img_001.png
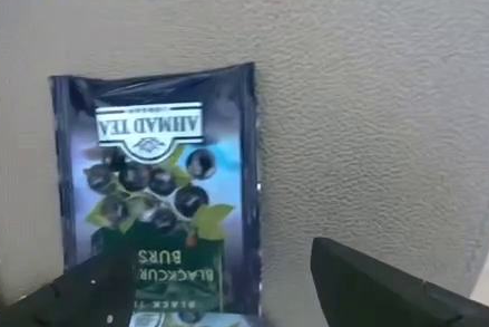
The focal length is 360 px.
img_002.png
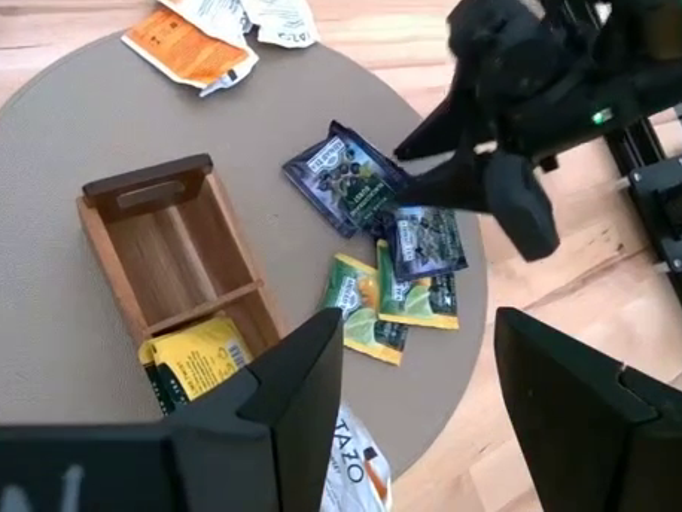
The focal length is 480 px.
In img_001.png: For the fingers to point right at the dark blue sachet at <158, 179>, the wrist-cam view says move up.
